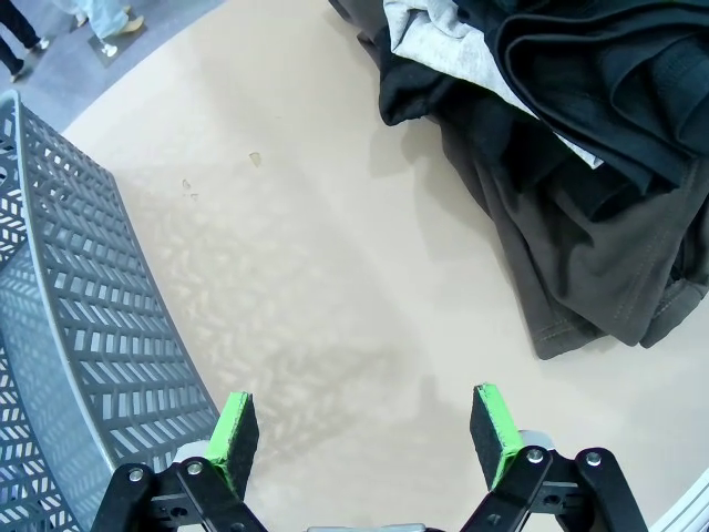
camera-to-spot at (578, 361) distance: 0.227 m
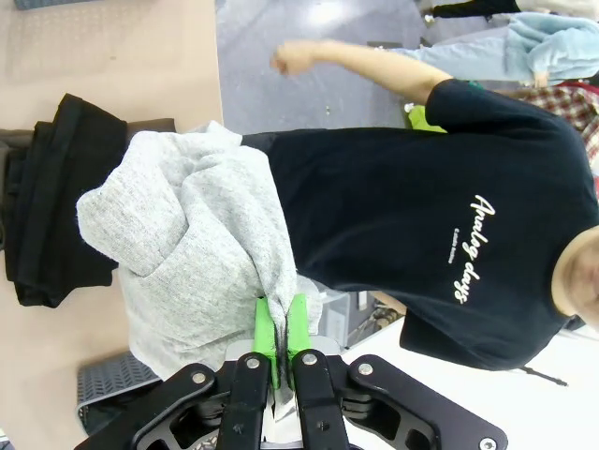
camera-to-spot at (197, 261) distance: 0.144 m
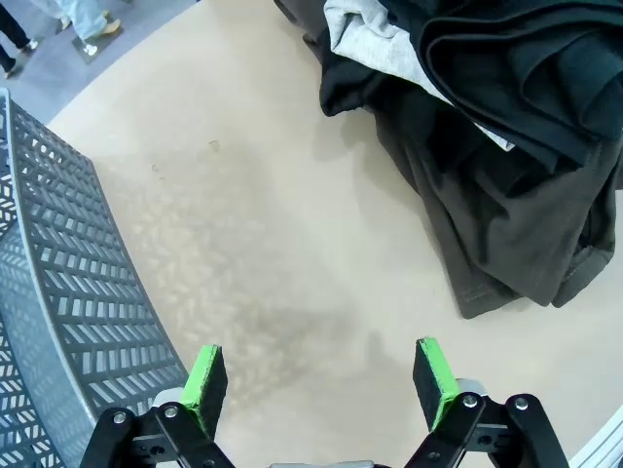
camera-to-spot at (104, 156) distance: 0.302 m
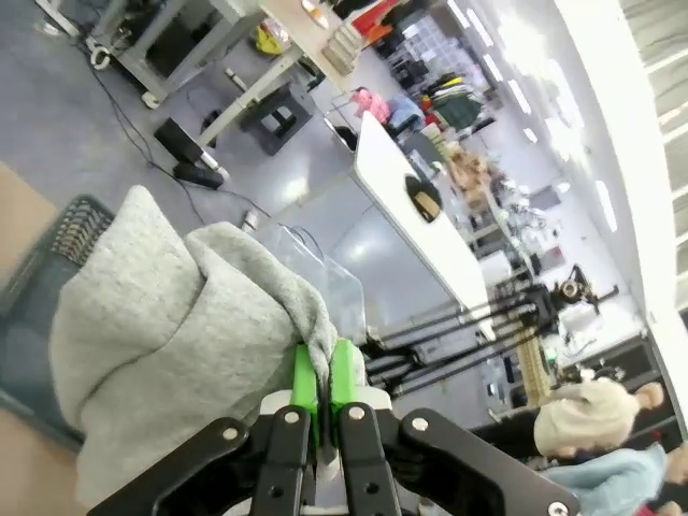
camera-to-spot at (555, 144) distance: 6.394 m
